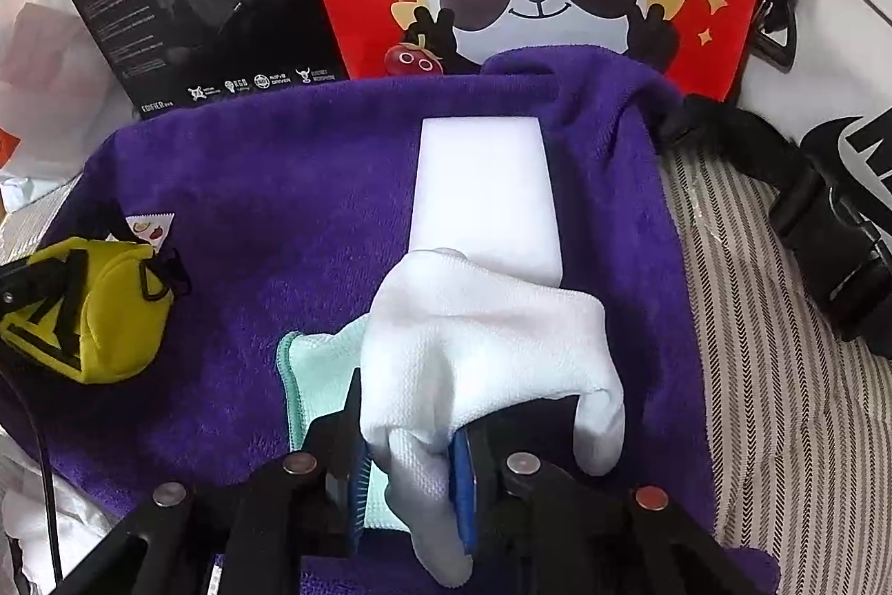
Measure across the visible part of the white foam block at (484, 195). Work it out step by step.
True size ~ 5.0 cm
Opposite edges: (415, 188), (553, 203)
Size in pixels = sqrt((553 - 415)**2 + (203 - 188)**2) = 139 px
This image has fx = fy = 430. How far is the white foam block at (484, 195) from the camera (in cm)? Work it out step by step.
Depth = focal length * true size / size in pixels = 430 * 5.0 / 139 = 15.5 cm
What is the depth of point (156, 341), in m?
0.16
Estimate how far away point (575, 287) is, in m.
0.15
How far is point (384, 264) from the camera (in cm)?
17.3
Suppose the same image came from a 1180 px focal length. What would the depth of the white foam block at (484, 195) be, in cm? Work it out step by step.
Depth = focal length * true size / size in pixels = 1180 * 5.0 / 139 = 42.4 cm
